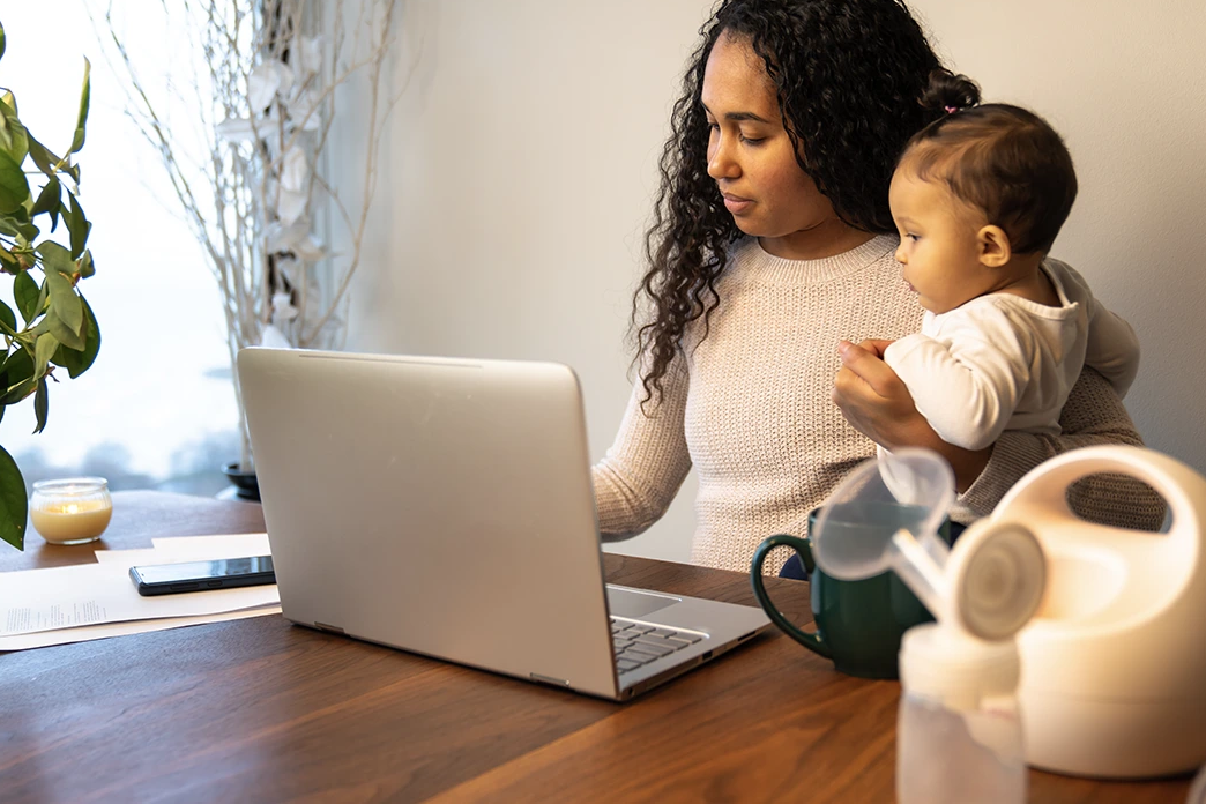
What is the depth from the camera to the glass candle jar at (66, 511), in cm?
136.3
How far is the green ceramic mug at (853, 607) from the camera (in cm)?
78.6
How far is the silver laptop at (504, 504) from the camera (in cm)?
83.8
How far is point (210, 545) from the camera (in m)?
1.33
